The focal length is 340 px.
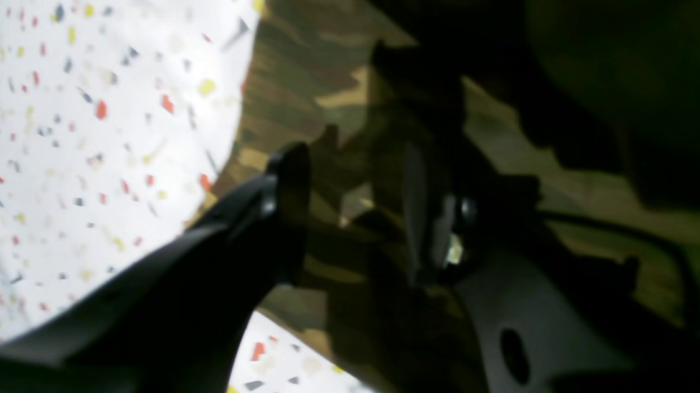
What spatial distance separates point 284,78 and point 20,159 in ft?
0.912

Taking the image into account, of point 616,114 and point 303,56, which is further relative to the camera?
point 303,56

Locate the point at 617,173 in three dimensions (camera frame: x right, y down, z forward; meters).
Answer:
(0.096, -0.008, 0.116)

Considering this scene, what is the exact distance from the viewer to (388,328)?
159 mm

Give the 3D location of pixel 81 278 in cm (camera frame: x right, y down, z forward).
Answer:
(-21.5, 6.5, 28.0)

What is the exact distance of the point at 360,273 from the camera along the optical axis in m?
0.159

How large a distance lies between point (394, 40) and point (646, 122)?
0.098 metres

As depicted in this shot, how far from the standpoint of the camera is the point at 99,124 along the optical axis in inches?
9.35

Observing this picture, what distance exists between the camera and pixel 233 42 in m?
0.179

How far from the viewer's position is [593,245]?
0.117 metres

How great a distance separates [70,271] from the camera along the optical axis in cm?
28.5

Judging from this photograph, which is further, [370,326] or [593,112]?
[370,326]

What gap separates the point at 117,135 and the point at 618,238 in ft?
0.921

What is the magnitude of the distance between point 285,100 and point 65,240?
9.49 inches

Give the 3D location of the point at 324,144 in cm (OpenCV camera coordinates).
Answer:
(-1.2, -2.4, 15.8)

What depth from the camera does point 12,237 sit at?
1.061 ft

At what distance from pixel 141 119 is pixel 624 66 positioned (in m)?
0.251

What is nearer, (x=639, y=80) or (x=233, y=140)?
(x=639, y=80)

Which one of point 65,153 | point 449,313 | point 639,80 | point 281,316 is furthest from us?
point 65,153

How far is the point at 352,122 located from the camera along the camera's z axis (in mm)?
150

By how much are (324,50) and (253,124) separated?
56 millimetres

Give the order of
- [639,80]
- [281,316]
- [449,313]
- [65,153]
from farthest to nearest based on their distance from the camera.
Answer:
1. [65,153]
2. [281,316]
3. [449,313]
4. [639,80]

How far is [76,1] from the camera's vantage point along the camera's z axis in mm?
229
